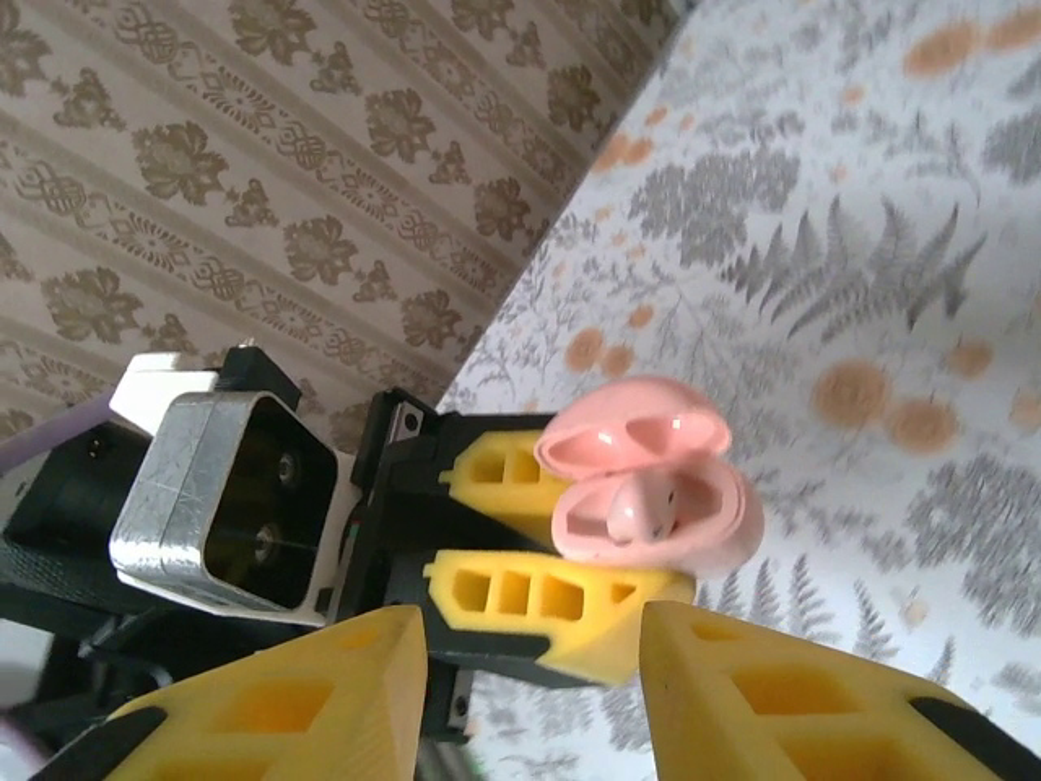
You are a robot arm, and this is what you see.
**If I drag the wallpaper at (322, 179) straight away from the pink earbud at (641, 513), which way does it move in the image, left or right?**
left

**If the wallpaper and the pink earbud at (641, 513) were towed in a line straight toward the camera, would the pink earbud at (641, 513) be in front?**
yes

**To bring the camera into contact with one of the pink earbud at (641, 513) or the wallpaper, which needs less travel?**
the pink earbud

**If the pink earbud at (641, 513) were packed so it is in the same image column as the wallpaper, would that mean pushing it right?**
no

